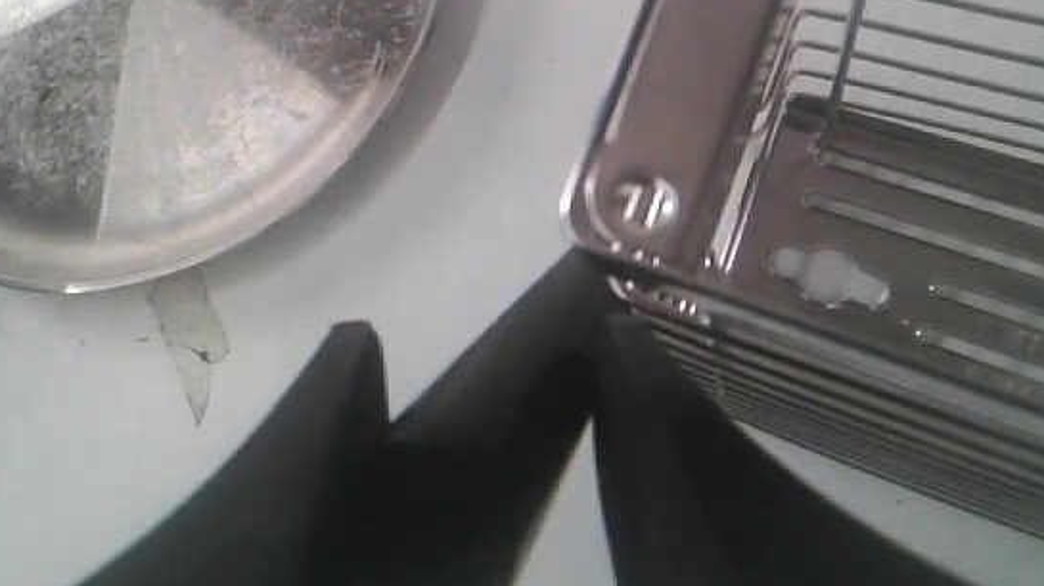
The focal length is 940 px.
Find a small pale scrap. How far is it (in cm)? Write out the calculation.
Location: (184, 311)
Edge pixels: (171, 355), (225, 334)
Apparent size = √((225 - 171)² + (355 - 334)²) = 58 px
Real size ≈ 2.0 cm
Depth = focal length × real size / apparent size = 940 × 2.0 / 58 = 32.4 cm
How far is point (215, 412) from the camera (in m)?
0.307
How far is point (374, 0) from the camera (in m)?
0.332
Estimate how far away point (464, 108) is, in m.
0.317
